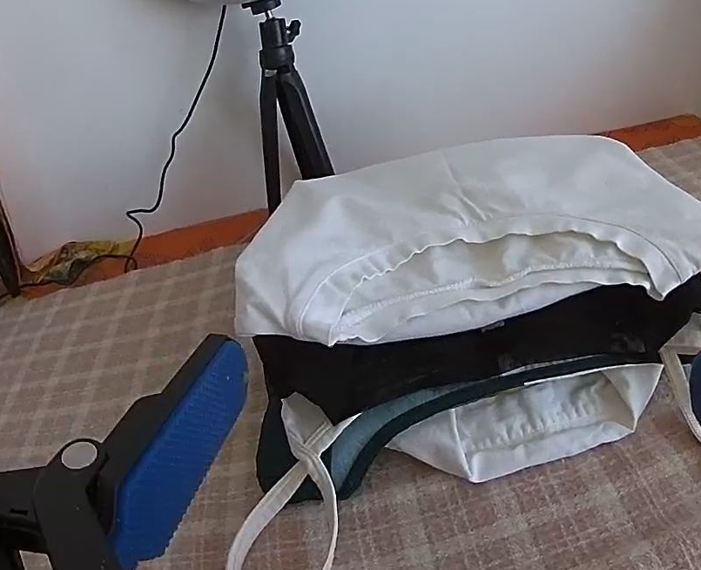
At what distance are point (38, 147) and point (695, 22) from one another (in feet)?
2.55

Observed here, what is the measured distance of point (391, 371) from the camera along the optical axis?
10.46 inches

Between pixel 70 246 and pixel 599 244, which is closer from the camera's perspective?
pixel 599 244

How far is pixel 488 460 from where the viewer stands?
259 millimetres

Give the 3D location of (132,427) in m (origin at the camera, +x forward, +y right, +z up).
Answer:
(0.090, -0.040, -0.026)

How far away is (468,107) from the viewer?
0.54 metres

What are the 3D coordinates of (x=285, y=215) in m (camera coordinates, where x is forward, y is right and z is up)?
(0.325, -0.040, 0.041)

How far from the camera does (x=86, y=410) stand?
373 millimetres

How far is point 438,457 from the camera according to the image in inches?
10.33

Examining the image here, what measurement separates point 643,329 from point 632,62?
42.4 cm

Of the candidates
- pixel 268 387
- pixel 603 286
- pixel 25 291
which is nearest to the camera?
pixel 603 286

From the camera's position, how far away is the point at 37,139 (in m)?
0.51

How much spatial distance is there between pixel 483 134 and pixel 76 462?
551mm

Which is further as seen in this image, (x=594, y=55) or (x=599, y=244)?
(x=594, y=55)

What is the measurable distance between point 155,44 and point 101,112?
94 millimetres

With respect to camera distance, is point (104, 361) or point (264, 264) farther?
point (104, 361)

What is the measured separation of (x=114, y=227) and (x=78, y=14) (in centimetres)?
23.6

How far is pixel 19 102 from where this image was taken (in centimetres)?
48.4

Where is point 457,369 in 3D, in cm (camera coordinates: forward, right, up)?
(26.4, 5.2, -4.3)

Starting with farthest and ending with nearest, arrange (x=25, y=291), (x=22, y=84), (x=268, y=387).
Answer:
(x=25, y=291), (x=22, y=84), (x=268, y=387)

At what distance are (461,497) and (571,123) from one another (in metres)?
0.46

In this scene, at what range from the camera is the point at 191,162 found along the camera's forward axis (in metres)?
0.55

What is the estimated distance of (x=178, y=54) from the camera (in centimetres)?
47.9
